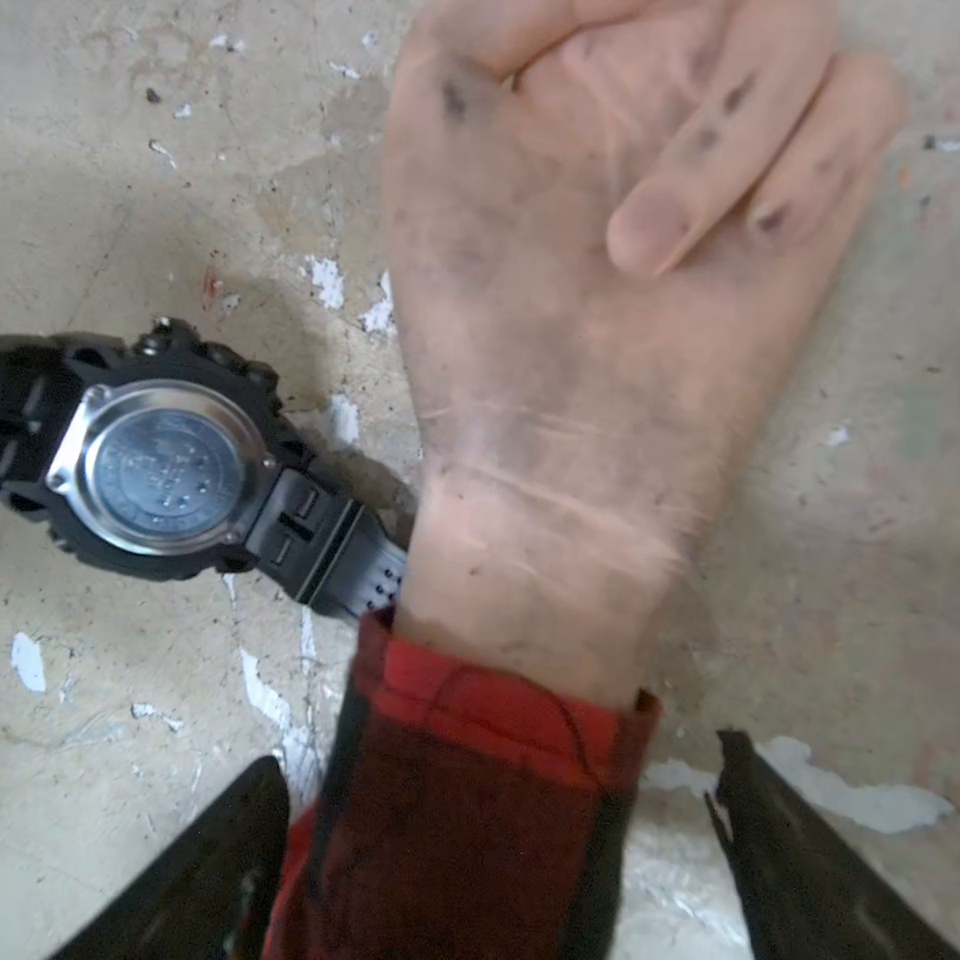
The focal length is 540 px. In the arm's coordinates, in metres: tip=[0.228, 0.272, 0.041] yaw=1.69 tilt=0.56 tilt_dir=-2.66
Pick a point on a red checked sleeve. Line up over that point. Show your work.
Red checked sleeve: at (454, 851)
Spot straight below the gripper: (503, 786)
Error right in the image: about -0.003 m
Error up in the image: about -0.001 m
Image right, in the arm's axes = (cos(yaw), sin(yaw)) = (cos(1.69), sin(1.69)) = (-0.119, 0.993)
Image up, in the arm's axes = (-sin(yaw), cos(yaw)) = (-0.993, -0.119)
Move = error right * image right + error up * image up = -0.003 * (-0.119, 0.993) + (-0.001) * (-0.993, -0.119) = (0.001, -0.003) m
Target = tip + move = (0.228, 0.272) + (0.001, -0.003) = (0.229, 0.269) m
Distance to move = sqrt(0.001^2 + (-0.003)^2) = 0.003 m
Lined up before moving (within 0.02 m)? 0.003 < 0.02, so yes
